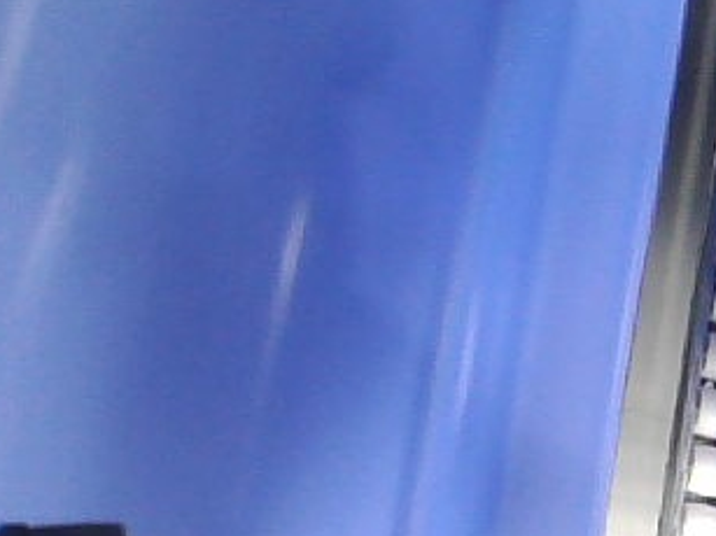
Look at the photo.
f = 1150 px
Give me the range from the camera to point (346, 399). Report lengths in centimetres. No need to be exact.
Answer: 24 cm
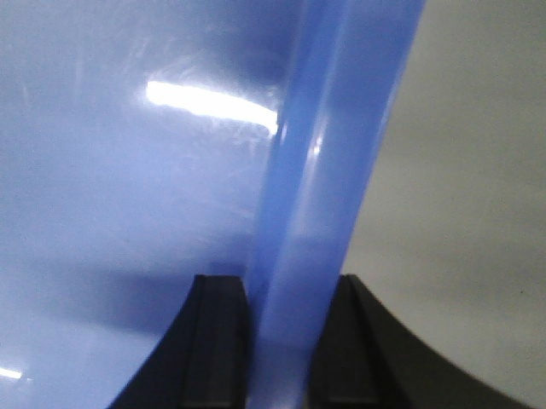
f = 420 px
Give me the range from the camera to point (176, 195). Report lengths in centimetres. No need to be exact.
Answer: 13 cm
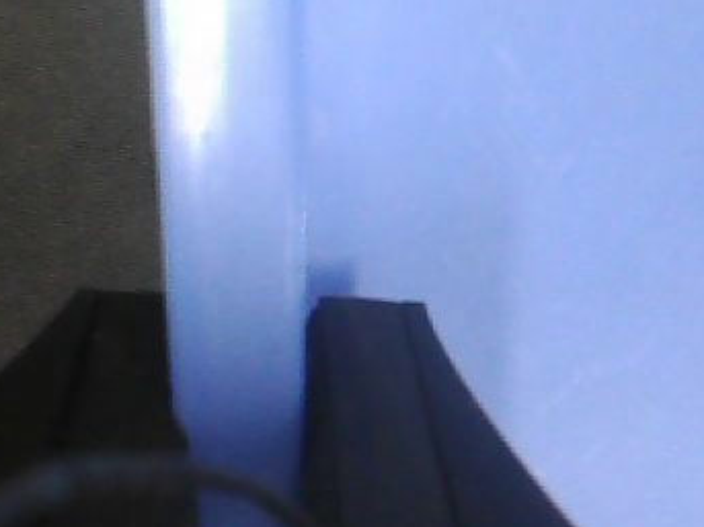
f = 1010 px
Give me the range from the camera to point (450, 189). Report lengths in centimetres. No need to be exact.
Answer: 16 cm
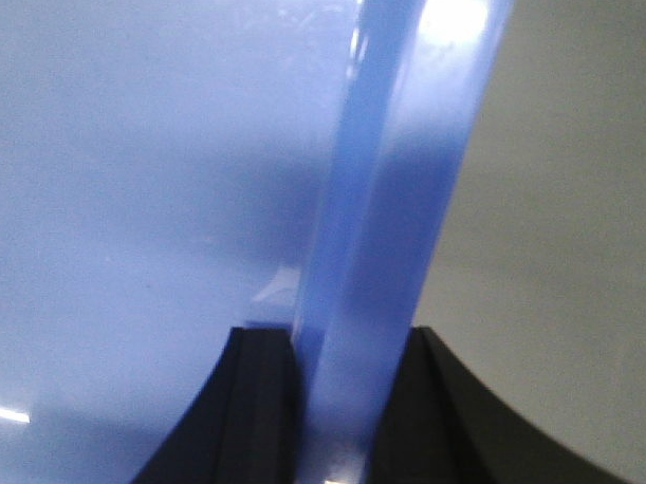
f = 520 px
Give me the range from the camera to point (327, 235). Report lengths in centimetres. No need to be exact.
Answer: 14 cm
